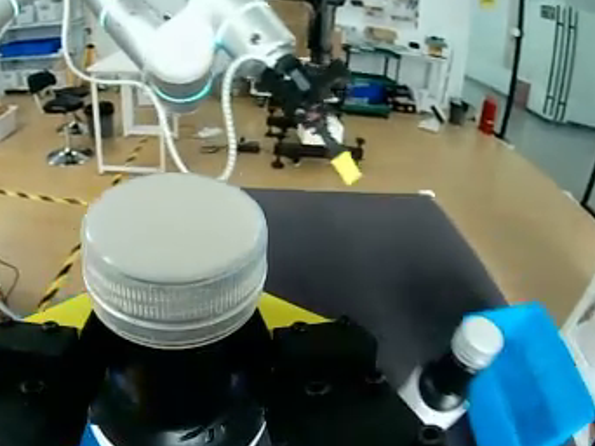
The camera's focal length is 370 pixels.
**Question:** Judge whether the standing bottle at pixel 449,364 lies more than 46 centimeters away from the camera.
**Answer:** Nope

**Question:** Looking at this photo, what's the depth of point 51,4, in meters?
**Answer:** 2.866 meters

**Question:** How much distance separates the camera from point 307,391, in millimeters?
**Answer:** 77 millimeters

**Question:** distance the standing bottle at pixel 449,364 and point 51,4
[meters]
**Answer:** 4.556 meters

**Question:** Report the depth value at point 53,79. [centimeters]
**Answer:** 208.3 centimeters

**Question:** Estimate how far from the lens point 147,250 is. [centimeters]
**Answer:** 7.2 centimeters

